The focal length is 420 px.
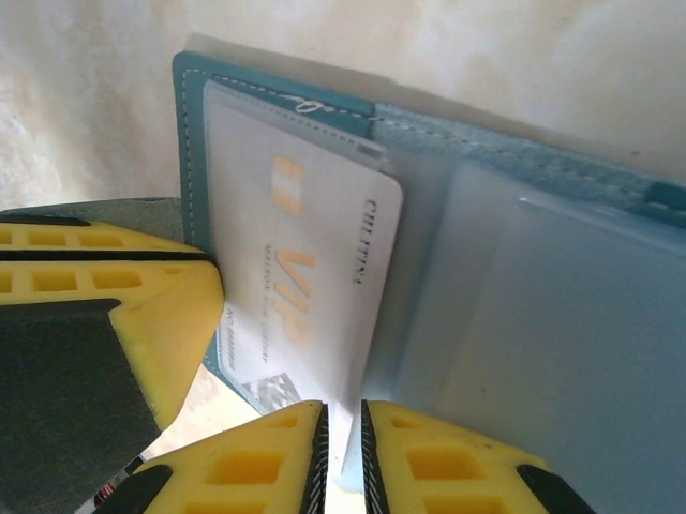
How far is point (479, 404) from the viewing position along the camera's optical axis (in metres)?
0.078

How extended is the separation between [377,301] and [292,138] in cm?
3.7

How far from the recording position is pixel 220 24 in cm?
9.4

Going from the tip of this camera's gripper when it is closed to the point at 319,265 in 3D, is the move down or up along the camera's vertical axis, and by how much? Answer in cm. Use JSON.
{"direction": "up", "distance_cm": 3.5}

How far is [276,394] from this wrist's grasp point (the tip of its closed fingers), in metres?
0.031

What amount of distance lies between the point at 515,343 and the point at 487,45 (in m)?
0.047

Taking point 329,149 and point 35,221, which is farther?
point 35,221

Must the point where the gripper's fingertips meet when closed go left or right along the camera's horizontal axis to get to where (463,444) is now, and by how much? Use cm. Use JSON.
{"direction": "right", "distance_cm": 1.9}

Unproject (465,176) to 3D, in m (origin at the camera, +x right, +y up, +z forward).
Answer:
(0.020, 0.014, 0.069)

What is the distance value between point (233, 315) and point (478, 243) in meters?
0.076

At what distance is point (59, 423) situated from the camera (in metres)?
0.081

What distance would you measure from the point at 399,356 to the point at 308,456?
1.14 inches

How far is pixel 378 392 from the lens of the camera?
0.094 m

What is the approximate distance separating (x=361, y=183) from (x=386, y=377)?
0.042 meters

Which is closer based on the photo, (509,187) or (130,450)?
(509,187)

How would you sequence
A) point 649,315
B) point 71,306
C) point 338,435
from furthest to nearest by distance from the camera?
point 338,435
point 71,306
point 649,315

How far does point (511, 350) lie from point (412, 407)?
0.093 ft

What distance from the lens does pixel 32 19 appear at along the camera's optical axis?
0.480 feet

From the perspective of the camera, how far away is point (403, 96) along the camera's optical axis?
0.074 m

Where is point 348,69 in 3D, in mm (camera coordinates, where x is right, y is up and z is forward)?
(1, 36, 78)

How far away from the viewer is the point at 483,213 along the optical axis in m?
0.068

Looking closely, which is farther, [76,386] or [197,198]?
[197,198]

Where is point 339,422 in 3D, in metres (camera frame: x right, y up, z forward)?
(-0.001, -0.040, 0.103)

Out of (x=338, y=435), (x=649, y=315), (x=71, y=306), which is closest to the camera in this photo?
(x=649, y=315)

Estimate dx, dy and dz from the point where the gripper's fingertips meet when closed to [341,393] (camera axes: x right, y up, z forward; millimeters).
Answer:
(-1, 4, 6)

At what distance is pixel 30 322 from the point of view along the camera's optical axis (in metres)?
0.071

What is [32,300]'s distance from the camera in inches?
3.09
